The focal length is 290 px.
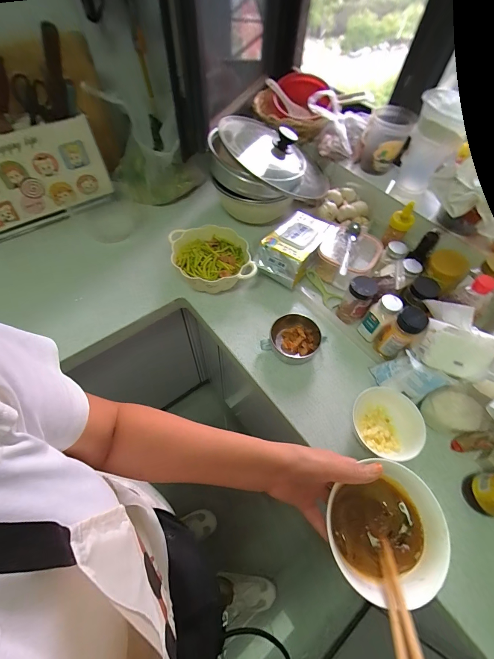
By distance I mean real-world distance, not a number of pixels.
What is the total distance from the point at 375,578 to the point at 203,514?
0.966 meters

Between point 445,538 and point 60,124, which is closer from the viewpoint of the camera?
point 445,538

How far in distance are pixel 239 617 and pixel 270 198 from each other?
1323 mm

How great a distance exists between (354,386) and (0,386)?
584mm

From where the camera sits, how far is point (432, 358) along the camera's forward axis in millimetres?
506

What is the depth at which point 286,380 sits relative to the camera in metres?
0.633

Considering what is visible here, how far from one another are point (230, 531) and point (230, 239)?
1.138 metres

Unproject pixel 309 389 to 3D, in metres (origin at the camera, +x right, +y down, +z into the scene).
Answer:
(0.133, 0.126, 0.614)

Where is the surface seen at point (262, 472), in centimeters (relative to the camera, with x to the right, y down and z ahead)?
(1.7, 15.4, 31.4)

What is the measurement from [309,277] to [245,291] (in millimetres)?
182

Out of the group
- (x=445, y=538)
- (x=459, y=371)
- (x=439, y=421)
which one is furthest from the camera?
(x=439, y=421)

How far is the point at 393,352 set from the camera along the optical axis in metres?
0.626

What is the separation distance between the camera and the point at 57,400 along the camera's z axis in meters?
0.246

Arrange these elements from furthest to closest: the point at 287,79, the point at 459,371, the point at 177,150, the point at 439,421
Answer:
1. the point at 287,79
2. the point at 177,150
3. the point at 439,421
4. the point at 459,371

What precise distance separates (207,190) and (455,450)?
0.945 meters

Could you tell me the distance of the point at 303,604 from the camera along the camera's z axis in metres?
1.045

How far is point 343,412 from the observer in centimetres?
58.2

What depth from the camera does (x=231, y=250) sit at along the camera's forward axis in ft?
2.407

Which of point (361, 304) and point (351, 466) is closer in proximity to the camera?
point (351, 466)

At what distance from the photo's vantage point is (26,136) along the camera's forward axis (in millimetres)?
635

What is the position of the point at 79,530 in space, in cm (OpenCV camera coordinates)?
(-11.6, 13.9, 20.0)

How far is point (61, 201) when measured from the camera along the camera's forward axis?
0.795 meters

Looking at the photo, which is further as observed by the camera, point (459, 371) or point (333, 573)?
point (333, 573)
